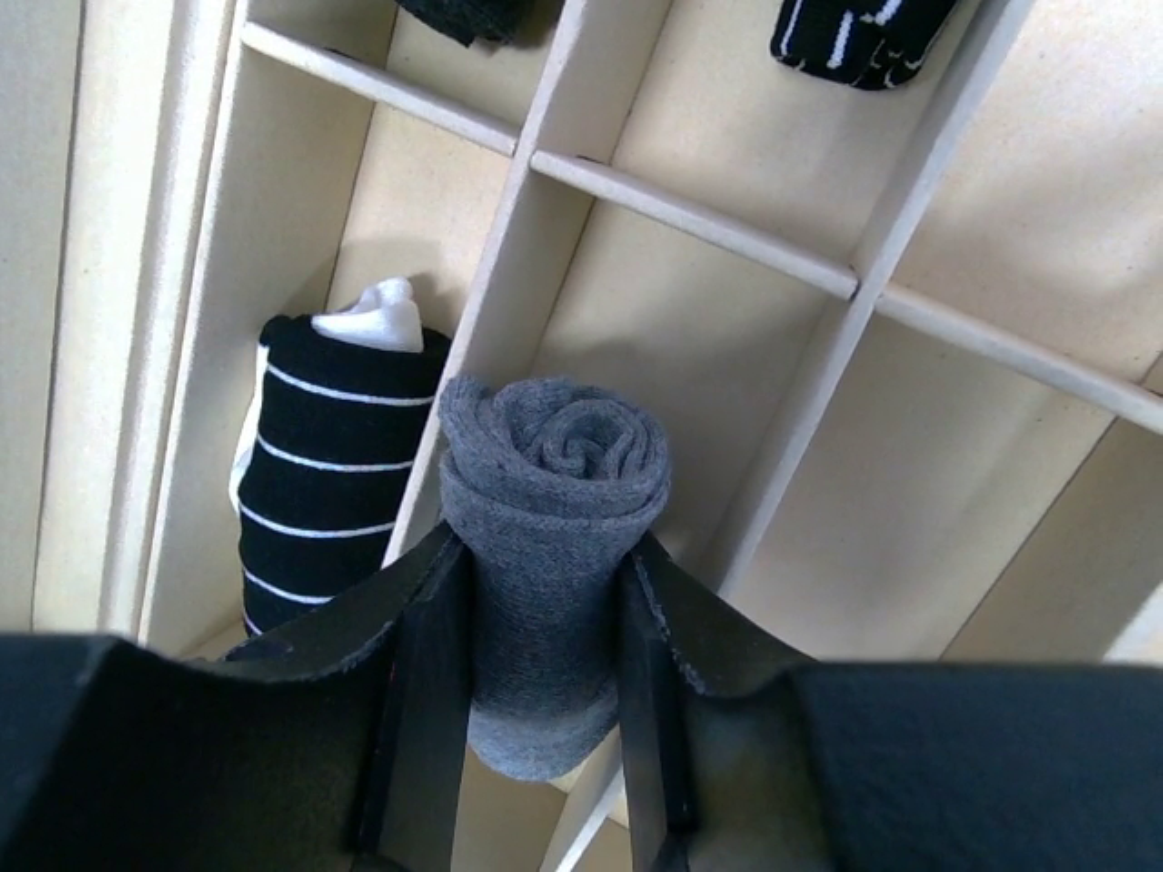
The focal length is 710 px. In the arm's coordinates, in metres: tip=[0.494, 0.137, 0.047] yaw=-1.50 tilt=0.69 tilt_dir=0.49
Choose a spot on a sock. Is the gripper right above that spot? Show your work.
Sock: at (862, 44)
Going straight down, the gripper lands at: (550, 525)
Gap right in the picture ≈ 0.052 m
Gap up in the picture ≈ 0.088 m
Picture right, in the arm's axes = (cos(yaw), sin(yaw)) = (cos(-1.50), sin(-1.50)) = (0.071, -0.997)
Picture up, in the arm's axes = (-sin(yaw), cos(yaw)) = (0.997, 0.071)
Move = gap right × picture right + gap up × picture up = 0.052 × (0.071, -0.997) + 0.088 × (0.997, 0.071) = (0.091, -0.046) m
Goal = tip + move = (0.494, 0.137) + (0.091, -0.046) = (0.585, 0.091) m
Distance to move = √(0.091² + (-0.046)²) = 0.102 m
Lined up (within 0.02 m)? 0.102 ≥ 0.02, so no
